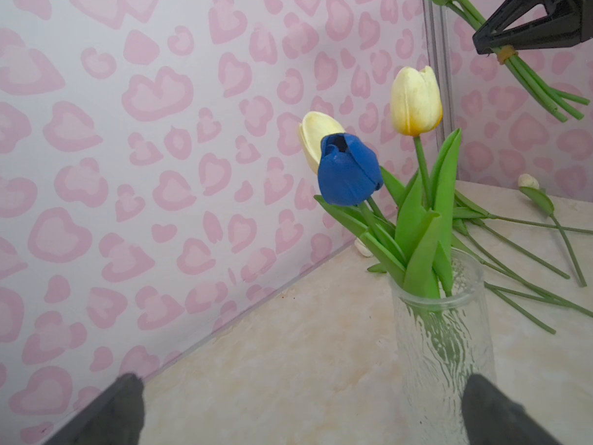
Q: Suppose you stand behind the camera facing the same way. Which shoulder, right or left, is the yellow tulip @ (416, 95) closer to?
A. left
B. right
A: B
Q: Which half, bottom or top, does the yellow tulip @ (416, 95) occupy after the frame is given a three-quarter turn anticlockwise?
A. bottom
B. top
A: A
